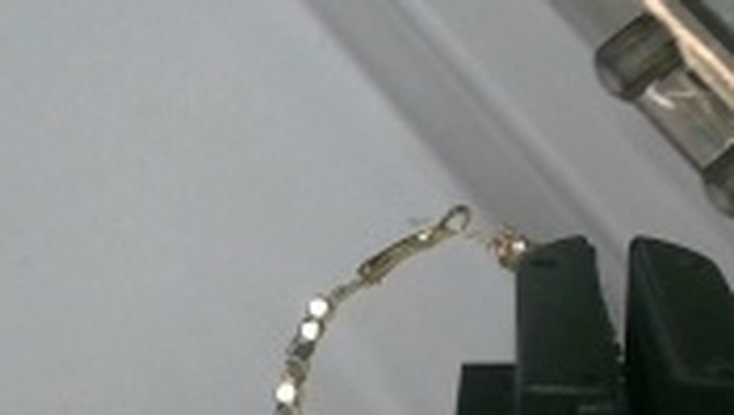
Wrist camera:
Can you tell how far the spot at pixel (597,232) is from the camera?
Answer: approx. 175 millimetres
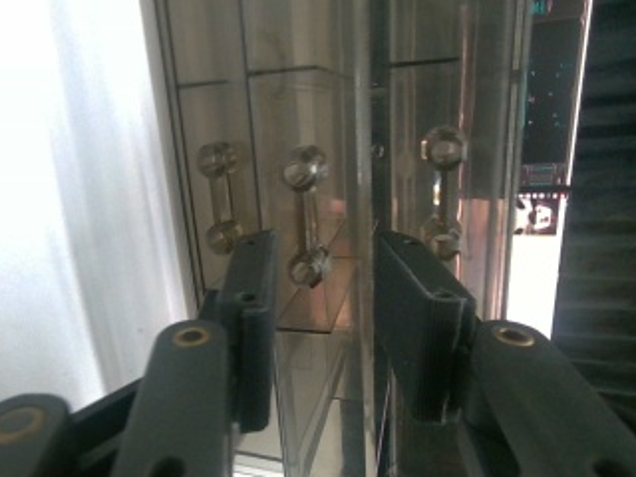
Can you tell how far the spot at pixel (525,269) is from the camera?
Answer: approx. 1501 millimetres
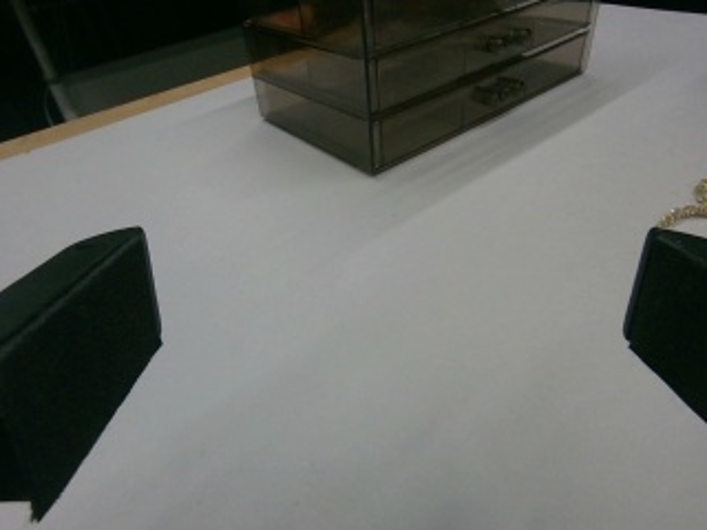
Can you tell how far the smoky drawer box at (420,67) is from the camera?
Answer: approx. 277 millimetres
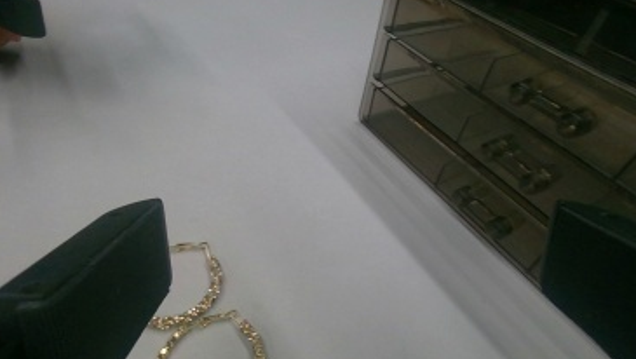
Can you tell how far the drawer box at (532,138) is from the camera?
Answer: approx. 178 millimetres
